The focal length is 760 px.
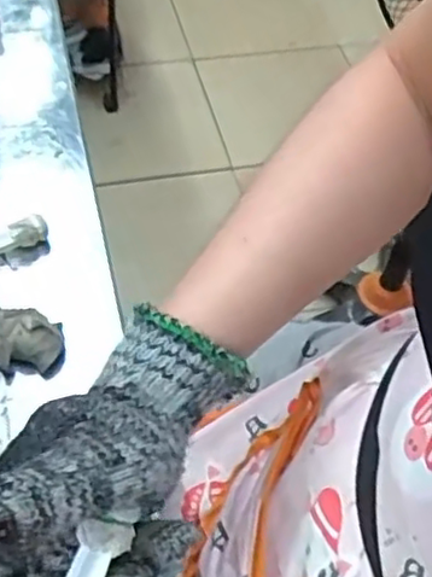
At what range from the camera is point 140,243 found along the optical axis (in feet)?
5.37

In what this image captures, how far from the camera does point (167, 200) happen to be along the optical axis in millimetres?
1632

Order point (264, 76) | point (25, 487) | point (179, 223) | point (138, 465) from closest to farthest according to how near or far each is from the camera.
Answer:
1. point (25, 487)
2. point (138, 465)
3. point (179, 223)
4. point (264, 76)

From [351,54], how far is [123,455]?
186.7 cm

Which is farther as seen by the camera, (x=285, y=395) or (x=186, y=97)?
(x=186, y=97)

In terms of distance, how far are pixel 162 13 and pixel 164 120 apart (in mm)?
338

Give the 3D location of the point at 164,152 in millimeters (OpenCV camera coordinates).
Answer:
(-115, -302, 1660)

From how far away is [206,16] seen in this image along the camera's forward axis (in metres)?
1.92

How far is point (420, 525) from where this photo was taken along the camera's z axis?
27.7 cm

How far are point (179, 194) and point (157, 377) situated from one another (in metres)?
1.35

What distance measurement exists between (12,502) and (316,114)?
22.3 cm

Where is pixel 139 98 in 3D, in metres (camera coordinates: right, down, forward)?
(-0.178, -0.440, 1.719)

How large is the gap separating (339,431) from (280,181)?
119 mm

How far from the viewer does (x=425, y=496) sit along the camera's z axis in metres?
0.28

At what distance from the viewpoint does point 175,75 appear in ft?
5.90

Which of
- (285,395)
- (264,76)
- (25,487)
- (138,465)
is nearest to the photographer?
(25,487)

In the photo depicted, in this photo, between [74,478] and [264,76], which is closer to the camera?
[74,478]

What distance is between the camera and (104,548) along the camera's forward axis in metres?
0.29

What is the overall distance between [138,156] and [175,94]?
0.23 m

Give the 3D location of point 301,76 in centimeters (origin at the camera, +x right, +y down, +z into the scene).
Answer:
(21.3, -53.3, 187.9)

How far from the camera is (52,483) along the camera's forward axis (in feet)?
0.85

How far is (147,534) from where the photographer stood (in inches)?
12.22

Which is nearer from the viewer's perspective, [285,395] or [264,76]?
[285,395]
